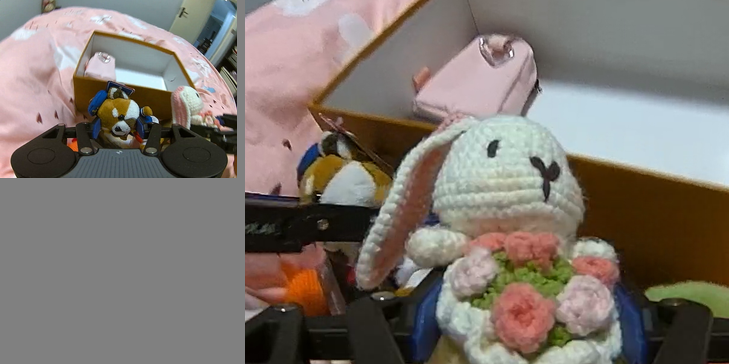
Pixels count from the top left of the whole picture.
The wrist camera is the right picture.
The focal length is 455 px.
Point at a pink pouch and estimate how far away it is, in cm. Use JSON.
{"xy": [478, 85], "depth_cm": 39.7}
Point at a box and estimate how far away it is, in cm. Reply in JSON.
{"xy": [665, 215], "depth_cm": 20.5}
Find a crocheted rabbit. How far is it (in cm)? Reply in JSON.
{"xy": [514, 182], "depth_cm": 14.1}
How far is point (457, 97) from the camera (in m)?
0.388
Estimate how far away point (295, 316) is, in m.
0.082
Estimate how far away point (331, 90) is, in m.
0.315
